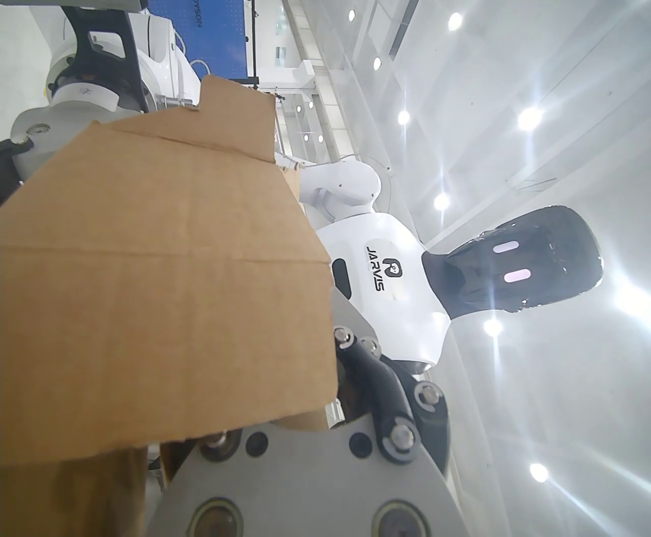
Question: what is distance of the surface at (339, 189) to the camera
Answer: Roughly 48 cm.

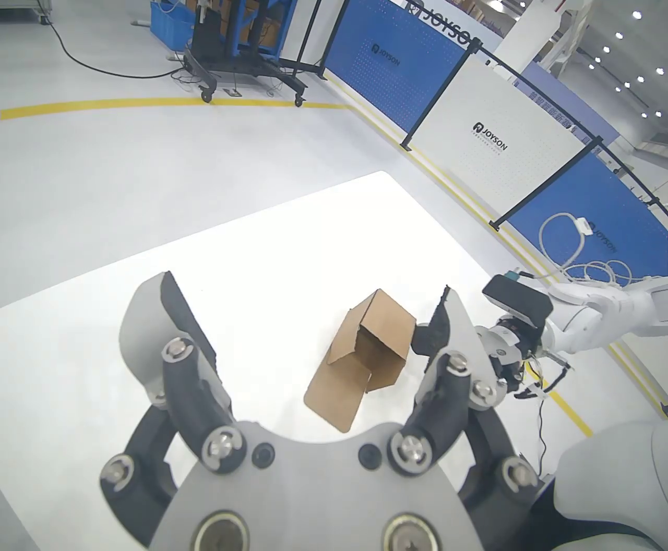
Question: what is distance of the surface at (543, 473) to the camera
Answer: Roughly 122 cm.

